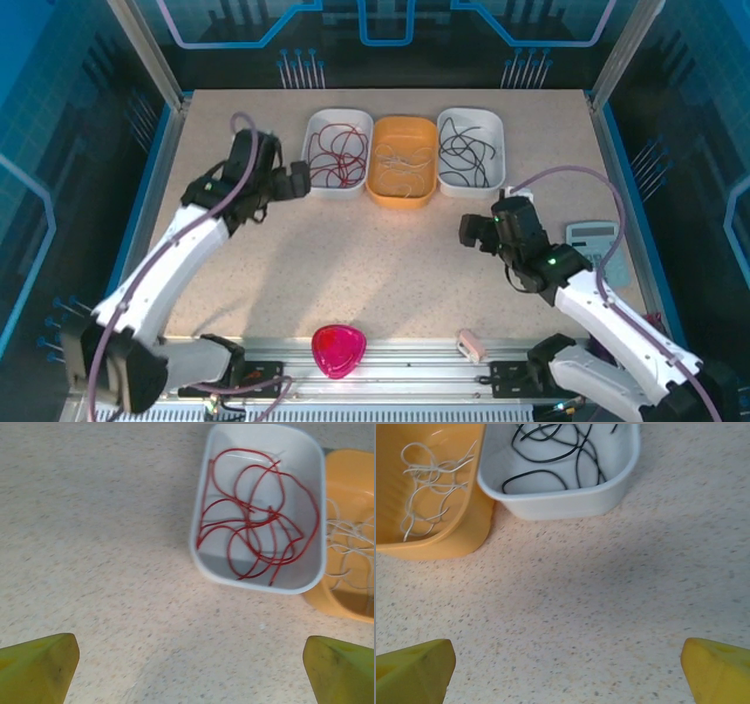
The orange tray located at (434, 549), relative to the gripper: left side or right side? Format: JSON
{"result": "left"}
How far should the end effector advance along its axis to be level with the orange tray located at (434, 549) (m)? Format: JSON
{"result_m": 0.146}
